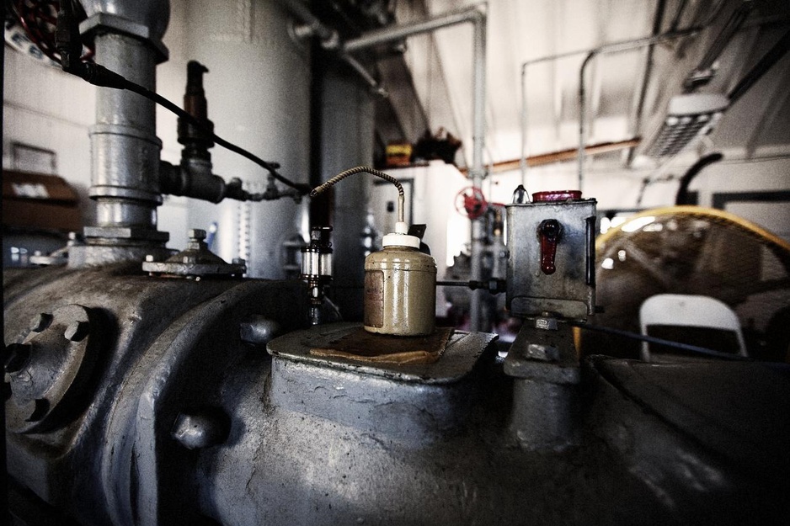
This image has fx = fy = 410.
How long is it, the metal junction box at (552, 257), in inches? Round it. roughly 9 inches
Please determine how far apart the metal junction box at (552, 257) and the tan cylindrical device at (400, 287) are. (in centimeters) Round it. roughly 33 centimeters
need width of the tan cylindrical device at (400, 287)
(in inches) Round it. roughly 4 inches
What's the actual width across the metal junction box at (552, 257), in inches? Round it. roughly 6 inches
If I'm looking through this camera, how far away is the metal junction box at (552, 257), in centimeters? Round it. roughly 77 centimeters
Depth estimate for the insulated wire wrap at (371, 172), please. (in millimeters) roughly 713 millimeters
